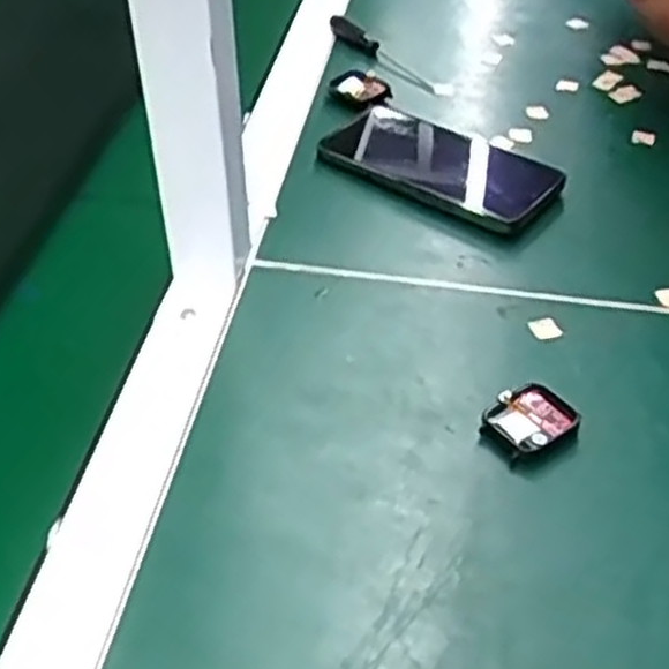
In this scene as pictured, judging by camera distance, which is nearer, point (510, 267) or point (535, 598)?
point (535, 598)

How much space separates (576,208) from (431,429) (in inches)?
9.04

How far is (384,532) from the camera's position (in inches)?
16.66

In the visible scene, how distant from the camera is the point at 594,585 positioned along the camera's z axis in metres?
0.407

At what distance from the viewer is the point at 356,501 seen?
1.432 ft

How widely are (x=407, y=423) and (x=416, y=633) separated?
12.2 cm

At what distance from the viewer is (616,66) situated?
77.4 centimetres

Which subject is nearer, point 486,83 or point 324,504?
point 324,504

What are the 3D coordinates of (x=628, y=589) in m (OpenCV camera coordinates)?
(0.134, 0.117, 0.406)

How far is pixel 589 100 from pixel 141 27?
42.1 cm

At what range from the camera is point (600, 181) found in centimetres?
63.8

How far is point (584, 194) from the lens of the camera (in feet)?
2.056

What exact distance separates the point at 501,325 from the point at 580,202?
14.2 cm

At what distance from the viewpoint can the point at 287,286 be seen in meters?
0.552

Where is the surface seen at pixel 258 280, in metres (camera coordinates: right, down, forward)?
(-0.047, -0.032, 0.560)

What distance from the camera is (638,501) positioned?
17.29 inches

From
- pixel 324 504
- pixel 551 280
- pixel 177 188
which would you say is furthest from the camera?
pixel 551 280

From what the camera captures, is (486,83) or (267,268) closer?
(267,268)

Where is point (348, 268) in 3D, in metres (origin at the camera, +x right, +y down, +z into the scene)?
(0.009, -0.041, 0.572)

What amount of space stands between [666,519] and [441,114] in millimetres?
382

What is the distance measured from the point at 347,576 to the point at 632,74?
1.784 feet

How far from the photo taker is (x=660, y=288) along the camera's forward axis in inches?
21.79

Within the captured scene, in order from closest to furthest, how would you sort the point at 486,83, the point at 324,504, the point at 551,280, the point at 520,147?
the point at 324,504 → the point at 551,280 → the point at 520,147 → the point at 486,83
